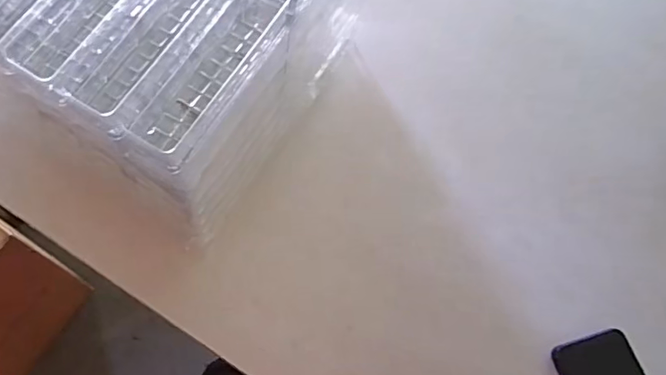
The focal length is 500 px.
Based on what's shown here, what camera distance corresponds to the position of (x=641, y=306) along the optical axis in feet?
1.936

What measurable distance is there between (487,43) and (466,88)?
7.7 centimetres

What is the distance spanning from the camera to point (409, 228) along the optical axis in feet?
1.872

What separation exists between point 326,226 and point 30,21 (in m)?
0.345

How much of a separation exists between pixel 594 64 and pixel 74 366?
112.7 centimetres

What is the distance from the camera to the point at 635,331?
57.1 centimetres

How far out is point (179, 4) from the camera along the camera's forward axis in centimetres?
40.9

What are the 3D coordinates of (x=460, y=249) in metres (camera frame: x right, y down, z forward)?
(0.134, 0.069, 0.576)

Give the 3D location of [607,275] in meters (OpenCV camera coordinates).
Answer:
(0.286, 0.097, 0.589)

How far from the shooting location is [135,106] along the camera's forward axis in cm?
37.2

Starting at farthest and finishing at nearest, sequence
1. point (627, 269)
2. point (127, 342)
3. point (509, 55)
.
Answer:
point (127, 342) > point (509, 55) > point (627, 269)

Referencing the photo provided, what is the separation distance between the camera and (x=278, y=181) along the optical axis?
1.828 ft

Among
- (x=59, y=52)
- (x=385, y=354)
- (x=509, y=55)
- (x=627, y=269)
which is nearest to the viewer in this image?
(x=59, y=52)

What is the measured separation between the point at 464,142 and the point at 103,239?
0.449 meters

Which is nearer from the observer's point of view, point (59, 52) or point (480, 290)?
point (59, 52)

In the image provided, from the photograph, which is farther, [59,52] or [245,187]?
[245,187]

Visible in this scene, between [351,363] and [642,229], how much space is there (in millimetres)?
363

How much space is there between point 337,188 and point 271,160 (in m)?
0.081

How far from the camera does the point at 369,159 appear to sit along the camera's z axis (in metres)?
0.593

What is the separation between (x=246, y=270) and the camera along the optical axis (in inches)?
20.77

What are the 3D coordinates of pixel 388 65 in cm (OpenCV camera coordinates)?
(6.5, -15.2, 67.5)

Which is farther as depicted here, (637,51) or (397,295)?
(637,51)

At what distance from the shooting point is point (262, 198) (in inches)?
21.66
